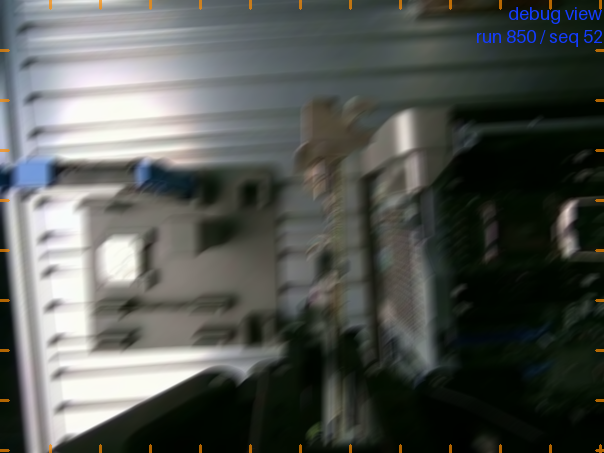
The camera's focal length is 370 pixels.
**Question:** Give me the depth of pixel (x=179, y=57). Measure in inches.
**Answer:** Depth: 16.8 in.

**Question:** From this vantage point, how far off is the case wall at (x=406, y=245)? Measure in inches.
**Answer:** 12.2 in.

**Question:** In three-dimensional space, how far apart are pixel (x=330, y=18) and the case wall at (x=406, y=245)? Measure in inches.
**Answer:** I get 11.4 in.

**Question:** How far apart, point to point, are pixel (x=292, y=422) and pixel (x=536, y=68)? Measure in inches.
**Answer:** Looks like 19.7 in.

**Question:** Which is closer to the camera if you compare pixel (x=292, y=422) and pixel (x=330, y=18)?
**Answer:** pixel (x=292, y=422)

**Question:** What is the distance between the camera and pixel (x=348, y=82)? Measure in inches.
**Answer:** Maybe 16.8 in.

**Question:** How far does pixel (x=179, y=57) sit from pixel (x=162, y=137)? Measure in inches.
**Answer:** Straight line: 3.7 in.

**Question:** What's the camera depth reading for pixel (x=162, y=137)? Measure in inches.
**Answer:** Somewhere near 16.8 in.

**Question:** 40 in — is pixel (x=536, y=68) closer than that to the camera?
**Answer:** yes

